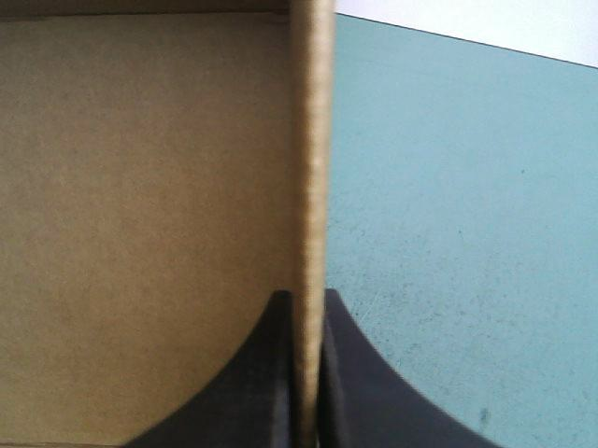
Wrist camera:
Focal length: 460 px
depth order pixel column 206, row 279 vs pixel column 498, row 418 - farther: pixel column 498, row 418
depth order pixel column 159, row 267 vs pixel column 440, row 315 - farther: pixel column 440, row 315
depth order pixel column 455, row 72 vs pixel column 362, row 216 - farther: pixel column 455, row 72
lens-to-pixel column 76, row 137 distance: 0.173 m
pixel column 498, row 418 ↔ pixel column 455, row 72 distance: 0.327 m
